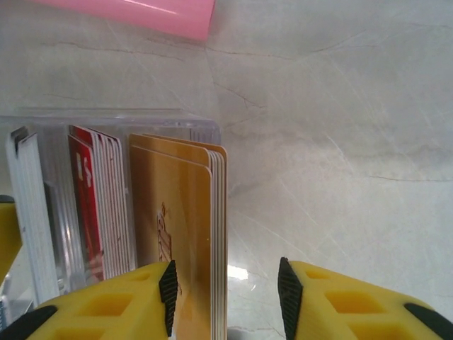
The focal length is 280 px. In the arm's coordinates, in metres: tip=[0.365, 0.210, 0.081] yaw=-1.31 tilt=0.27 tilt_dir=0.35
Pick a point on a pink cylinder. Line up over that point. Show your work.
Pink cylinder: pixel (185, 18)
Where the gripper would land: (227, 276)
Offset right in the image ≈ -0.018 m
Offset up in the image ≈ 0.094 m
Image right, in the arm's axes = (cos(yaw), sin(yaw)) = (cos(-1.31), sin(-1.31)) = (0.258, -0.966)
Image up, in the arm's axes = (-sin(yaw), cos(yaw)) = (0.966, 0.258)
Move = offset right × image right + offset up × image up = -0.018 × (0.258, -0.966) + 0.094 × (0.966, 0.258) = (0.086, 0.042) m
New position = tip + move = (0.365, 0.210) + (0.086, 0.042) = (0.451, 0.252) m
Length of the move = √(0.086² + 0.042²) = 0.096 m
Lined up to begin with (within 0.02 m)? 0.096 ≥ 0.02, so no
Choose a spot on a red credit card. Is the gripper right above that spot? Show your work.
Red credit card: pixel (82, 161)
Where the gripper would land: (227, 276)
Offset right in the image ≈ -0.053 m
Offset up in the image ≈ 0.037 m
Image right, in the arm's axes = (cos(yaw), sin(yaw)) = (cos(-1.31), sin(-1.31)) = (0.258, -0.966)
Image up, in the arm's axes = (-sin(yaw), cos(yaw)) = (0.966, 0.258)
Move = offset right × image right + offset up × image up = -0.053 × (0.258, -0.966) + 0.037 × (0.966, 0.258) = (0.022, 0.061) m
New position = tip + move = (0.365, 0.210) + (0.022, 0.061) = (0.387, 0.271) m
Length of the move = √(0.022² + 0.061²) = 0.065 m
Lined up (within 0.02 m)? 0.065 ≥ 0.02, so no
